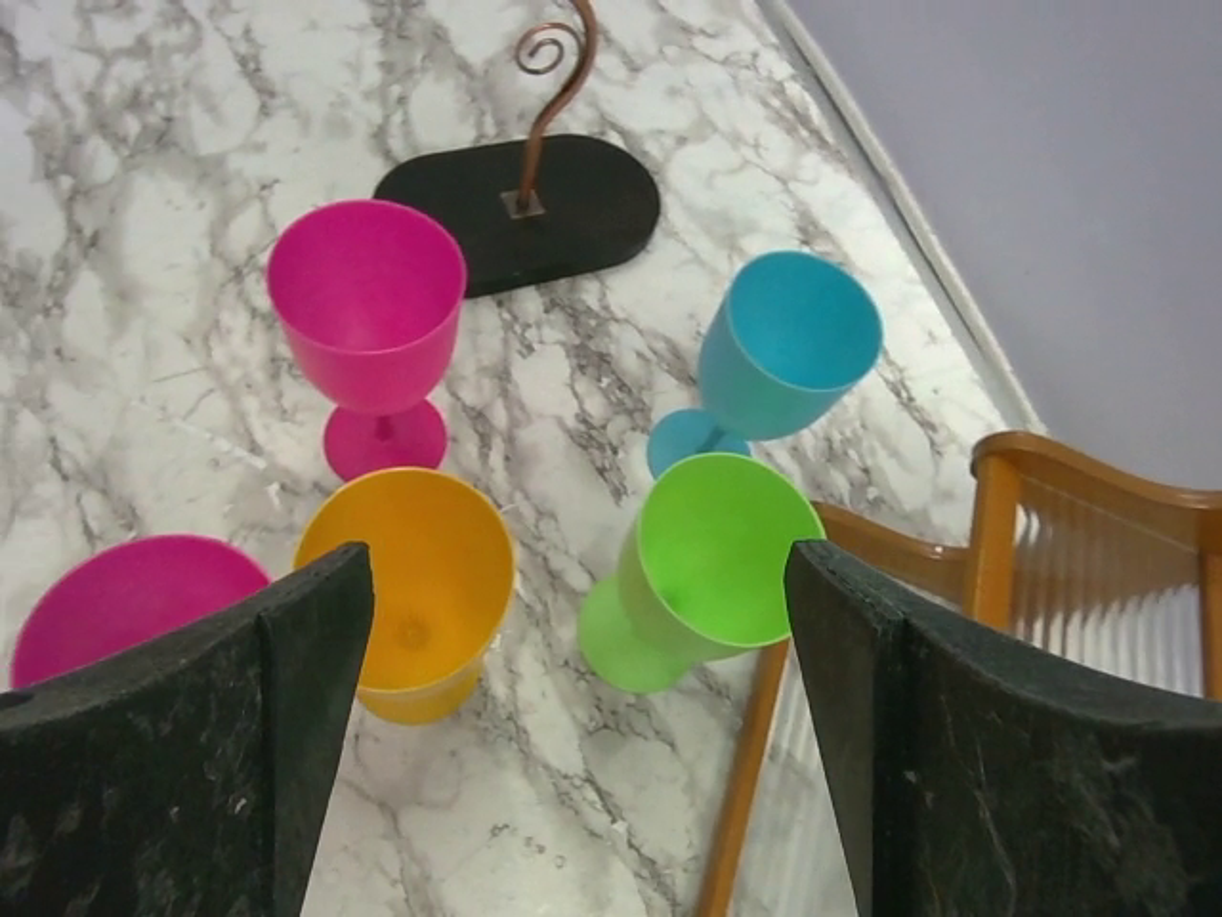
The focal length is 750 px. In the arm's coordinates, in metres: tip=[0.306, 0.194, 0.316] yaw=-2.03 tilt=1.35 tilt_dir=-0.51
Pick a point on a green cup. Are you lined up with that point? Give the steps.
Green cup: pixel (711, 554)
Spot straight below the gripper: (472, 733)
Error right in the image ≈ 0.107 m
Error up in the image ≈ 0.076 m
Image right, in the arm's axes = (cos(yaw), sin(yaw)) = (cos(-2.03), sin(-2.03)) = (-0.443, -0.896)
Image up, in the arm's axes = (-sin(yaw), cos(yaw)) = (0.896, -0.443)
Move = error right · image right + error up · image up = 0.107 · (-0.443, -0.896) + 0.076 · (0.896, -0.443) = (0.021, -0.130) m
Goal = tip + move = (0.306, 0.194) + (0.021, -0.130) = (0.327, 0.064) m
Distance to move = √(0.021² + (-0.130)²) = 0.132 m
Lined up (within 0.02 m)? 0.132 ≥ 0.02, so no
